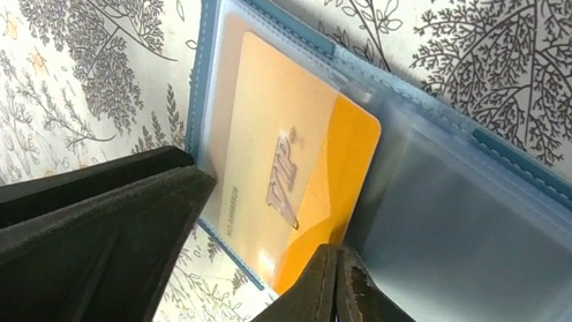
Question: does the gold VIP card fall within 3 inches of gripper tips
(A) Yes (B) No
Answer: A

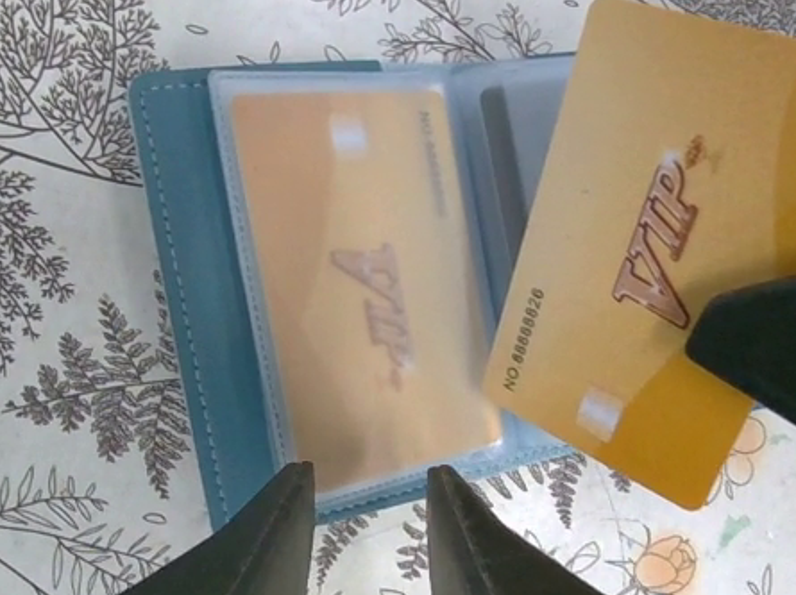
Question: does the yellow card located at (723, 118) fall within 2 inches of gripper tips
(A) No (B) Yes
Answer: A

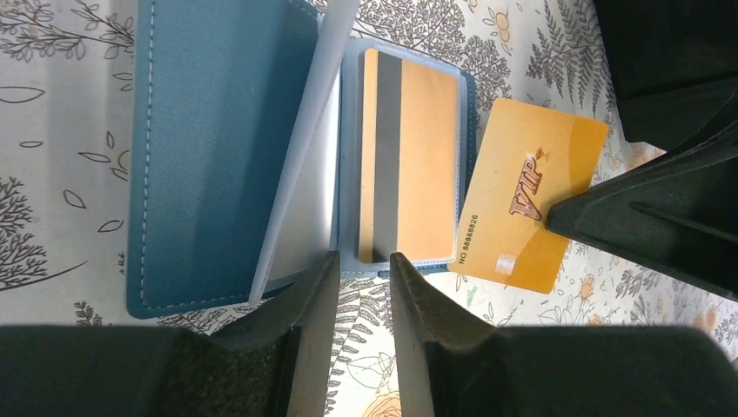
Question: does the blue card holder located at (224, 52) fall within 8 inches of gripper tips
(A) Yes (B) No
Answer: A

